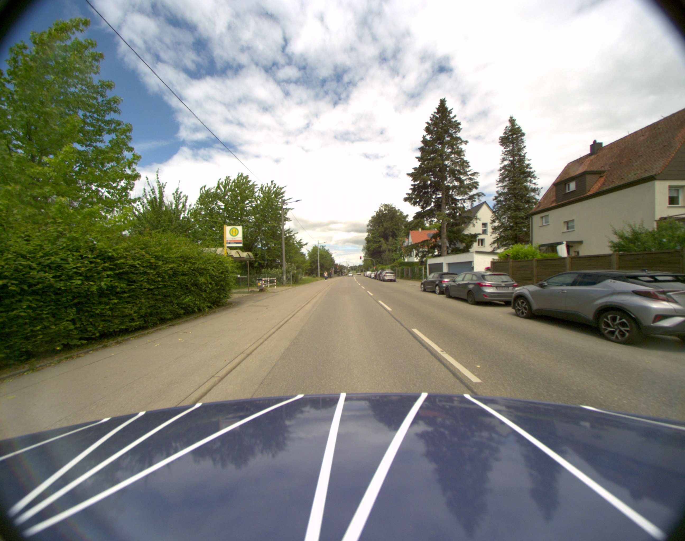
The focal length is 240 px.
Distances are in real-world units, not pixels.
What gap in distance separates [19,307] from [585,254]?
27.7 m

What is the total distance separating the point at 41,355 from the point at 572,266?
16.7 meters

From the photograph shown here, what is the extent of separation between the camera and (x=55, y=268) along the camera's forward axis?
4315mm

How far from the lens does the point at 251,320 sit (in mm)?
8031

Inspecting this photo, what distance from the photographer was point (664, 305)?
14.6 ft

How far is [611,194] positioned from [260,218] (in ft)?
92.7

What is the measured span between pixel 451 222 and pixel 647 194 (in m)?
16.9

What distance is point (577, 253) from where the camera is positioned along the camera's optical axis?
19.2m

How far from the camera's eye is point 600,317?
5.29m

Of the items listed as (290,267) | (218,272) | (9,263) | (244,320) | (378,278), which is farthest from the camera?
(378,278)

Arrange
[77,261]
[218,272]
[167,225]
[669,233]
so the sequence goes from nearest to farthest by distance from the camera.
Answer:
[77,261] → [218,272] → [669,233] → [167,225]

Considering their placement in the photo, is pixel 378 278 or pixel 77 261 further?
pixel 378 278

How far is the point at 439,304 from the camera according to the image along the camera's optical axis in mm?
11747

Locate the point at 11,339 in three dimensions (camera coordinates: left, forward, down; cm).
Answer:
(502, 363, 99)

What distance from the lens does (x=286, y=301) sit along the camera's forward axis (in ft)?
42.2

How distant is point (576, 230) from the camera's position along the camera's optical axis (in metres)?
19.0

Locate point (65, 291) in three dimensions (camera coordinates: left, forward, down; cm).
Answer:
(499, 432, 33)

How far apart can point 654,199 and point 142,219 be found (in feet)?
104

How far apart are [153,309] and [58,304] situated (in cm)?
204

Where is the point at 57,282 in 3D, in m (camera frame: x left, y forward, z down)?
(5.00, 4.20, 0.16)

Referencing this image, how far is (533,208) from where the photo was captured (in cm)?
2712

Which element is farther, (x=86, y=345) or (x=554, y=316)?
(x=554, y=316)
